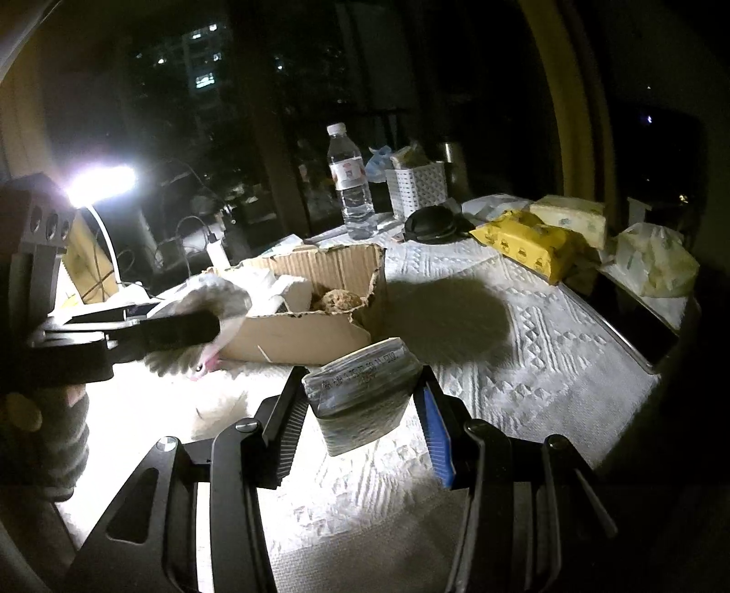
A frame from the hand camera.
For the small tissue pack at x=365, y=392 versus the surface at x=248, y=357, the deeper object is the surface at x=248, y=357.
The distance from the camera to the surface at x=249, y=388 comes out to 25.4cm.
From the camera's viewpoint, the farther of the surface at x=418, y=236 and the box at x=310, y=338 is the surface at x=418, y=236.
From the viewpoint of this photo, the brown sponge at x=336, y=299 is 28.7cm away.
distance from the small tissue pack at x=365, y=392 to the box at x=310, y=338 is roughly 14.2cm
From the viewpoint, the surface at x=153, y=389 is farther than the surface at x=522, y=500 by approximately 14.5cm.
